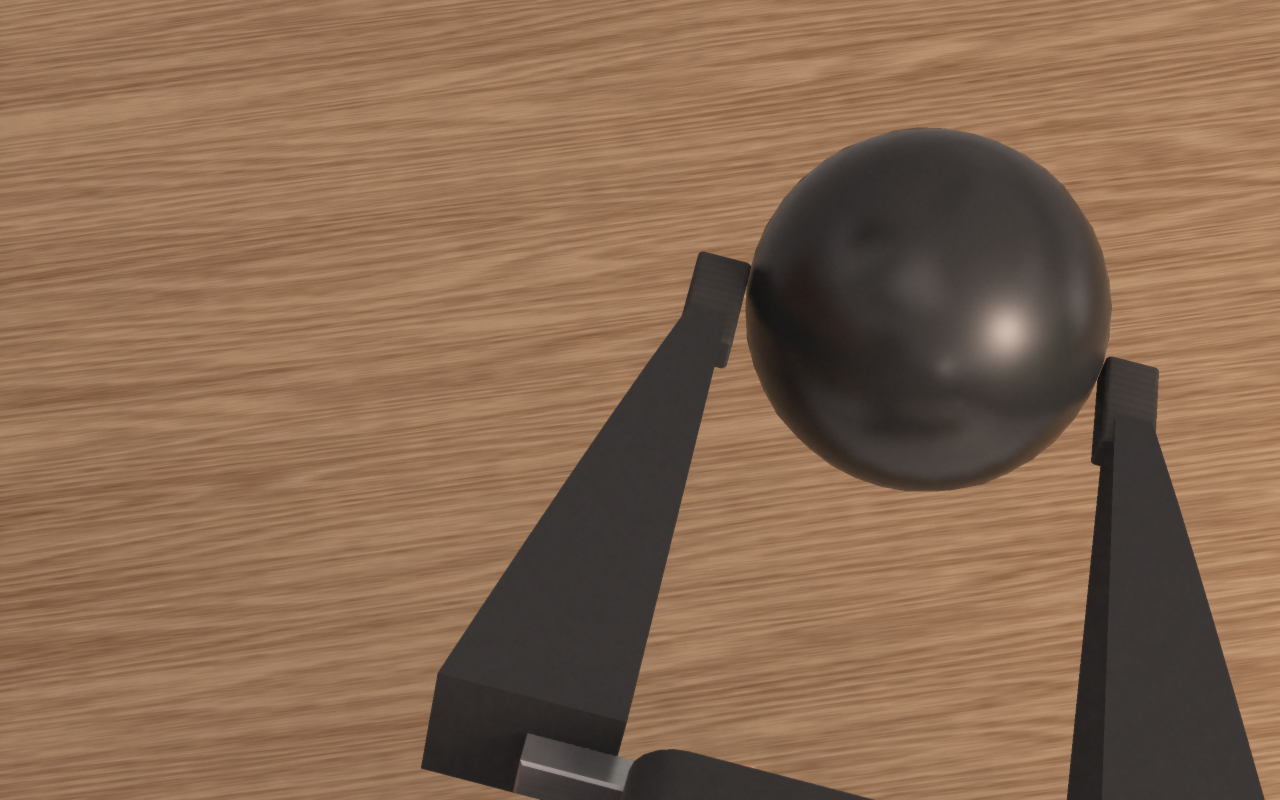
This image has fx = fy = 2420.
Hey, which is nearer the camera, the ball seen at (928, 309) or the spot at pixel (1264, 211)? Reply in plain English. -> It's the ball seen at (928, 309).
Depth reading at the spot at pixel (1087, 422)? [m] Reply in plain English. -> Roughly 2.13 metres.
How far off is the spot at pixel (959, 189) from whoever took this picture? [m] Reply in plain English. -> Maybe 0.42 metres.
